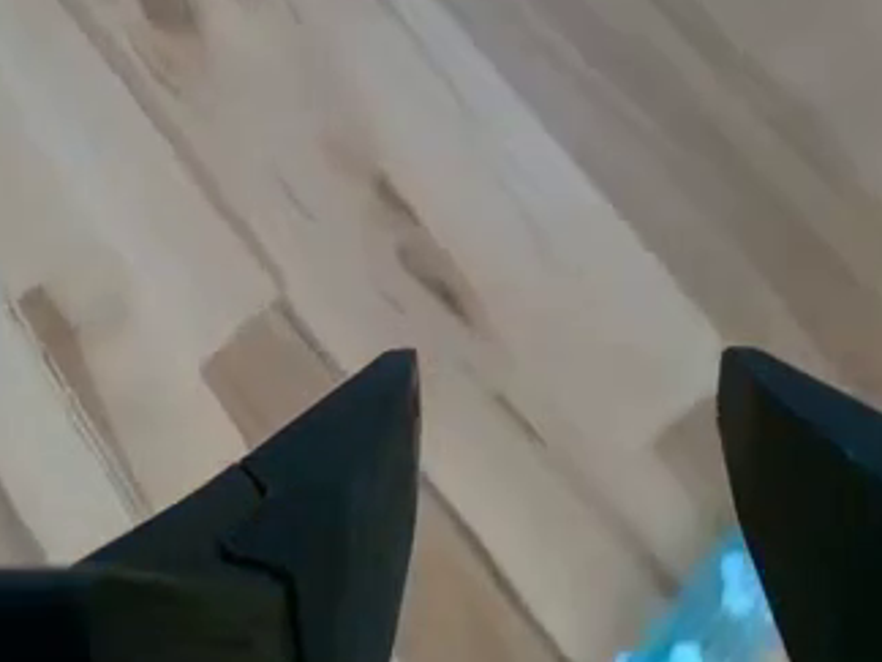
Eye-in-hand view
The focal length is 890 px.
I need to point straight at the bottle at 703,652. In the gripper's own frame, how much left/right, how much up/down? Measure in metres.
right: 0.041 metres and down: 0.123 metres
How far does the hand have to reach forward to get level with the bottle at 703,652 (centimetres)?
around 7.6 centimetres
